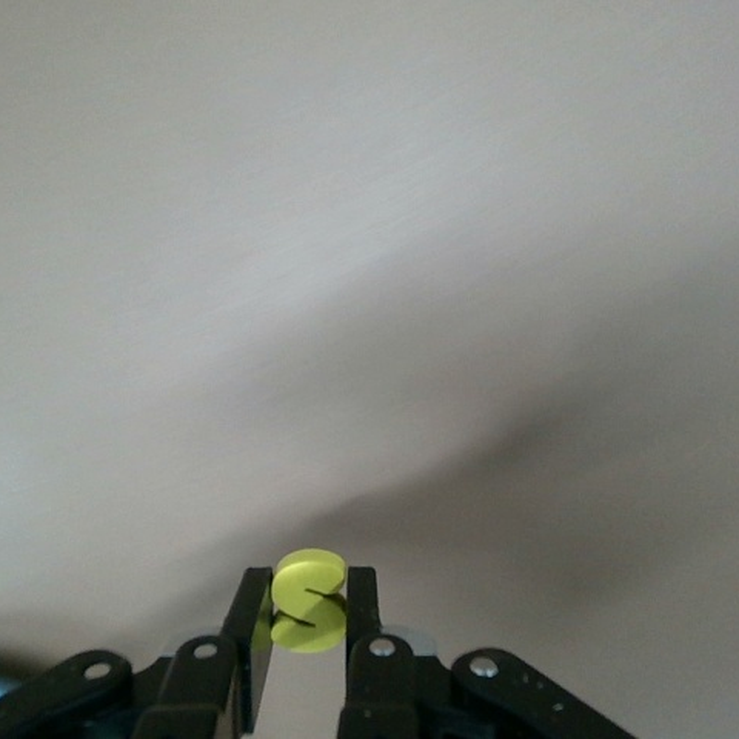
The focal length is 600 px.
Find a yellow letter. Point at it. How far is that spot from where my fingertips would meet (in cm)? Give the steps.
Where the fingertips would meet: at (307, 601), depth ≈ 16.4 cm
Yellow letter: at (307, 602), depth ≈ 14.7 cm
Forward = object depth − fingertip depth = 14.7 − 16.4 = -1.7 cm
Right of the fingertips ≈ 0.1 cm
Down from the fingertips ≈ -0.6 cm
Total distance = √(forward² + right² + down²) = √((-1.7)² + 0.1² + (-0.6)²) = 1.8 cm
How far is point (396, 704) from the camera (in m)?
0.10
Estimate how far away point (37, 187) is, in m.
0.21
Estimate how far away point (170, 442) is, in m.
0.22
